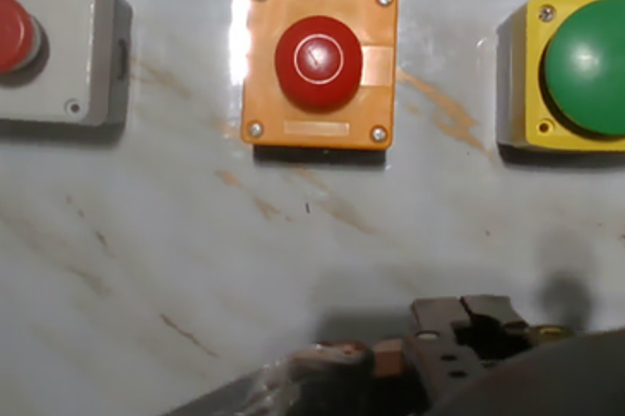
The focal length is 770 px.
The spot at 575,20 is 8.5 cm above the table.
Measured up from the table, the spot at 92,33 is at 6.6 cm.
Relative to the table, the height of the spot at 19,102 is 6.8 cm.
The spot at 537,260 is 0.0 cm above the table.
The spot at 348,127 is 6.4 cm above the table.
